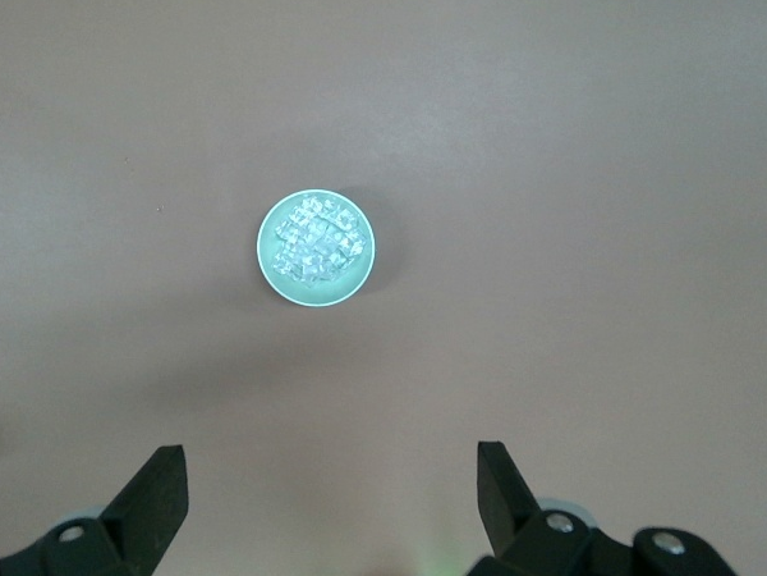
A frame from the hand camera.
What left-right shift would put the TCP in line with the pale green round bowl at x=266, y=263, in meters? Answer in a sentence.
The side-to-side move that centers the gripper on the pale green round bowl at x=266, y=263 is 0.099 meters to the left.

